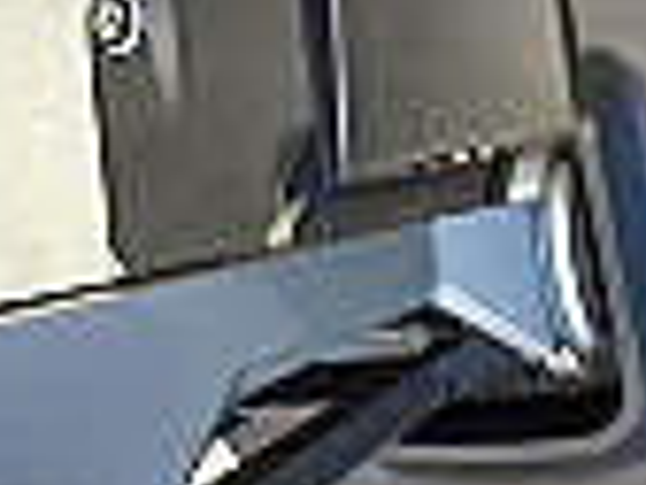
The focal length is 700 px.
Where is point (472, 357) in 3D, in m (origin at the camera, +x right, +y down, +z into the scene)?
(0.064, 0.049, 0.290)

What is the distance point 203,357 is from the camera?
169 millimetres

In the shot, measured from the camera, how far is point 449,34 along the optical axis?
47.1cm

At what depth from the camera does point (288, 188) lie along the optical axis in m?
0.504

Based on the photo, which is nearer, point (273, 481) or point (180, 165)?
point (273, 481)

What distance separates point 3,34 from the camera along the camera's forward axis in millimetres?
1099

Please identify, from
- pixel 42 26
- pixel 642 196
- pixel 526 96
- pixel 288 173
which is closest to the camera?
pixel 642 196

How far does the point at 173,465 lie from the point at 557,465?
298 millimetres

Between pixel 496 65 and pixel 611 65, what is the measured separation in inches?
3.70

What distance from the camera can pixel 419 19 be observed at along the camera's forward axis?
1.600ft

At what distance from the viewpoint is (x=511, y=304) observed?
0.291 m

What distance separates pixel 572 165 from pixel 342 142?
21.3 centimetres

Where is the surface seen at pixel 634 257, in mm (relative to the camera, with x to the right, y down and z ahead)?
(162, 8, 343)

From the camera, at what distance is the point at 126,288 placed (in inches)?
6.57

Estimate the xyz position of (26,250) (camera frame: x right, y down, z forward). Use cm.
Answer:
(-44.5, 1.0, 114.6)

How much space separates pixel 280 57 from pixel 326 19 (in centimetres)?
4.7

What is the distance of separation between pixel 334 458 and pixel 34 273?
102.9 cm

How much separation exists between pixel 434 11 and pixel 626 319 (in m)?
0.259

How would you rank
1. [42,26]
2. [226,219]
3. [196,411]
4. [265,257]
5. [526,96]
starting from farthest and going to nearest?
1. [42,26]
2. [226,219]
3. [526,96]
4. [265,257]
5. [196,411]

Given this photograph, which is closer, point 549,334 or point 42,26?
point 549,334

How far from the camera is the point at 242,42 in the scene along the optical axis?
53.7 cm

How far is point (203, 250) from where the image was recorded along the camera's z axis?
568 millimetres

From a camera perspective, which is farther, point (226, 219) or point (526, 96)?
point (226, 219)
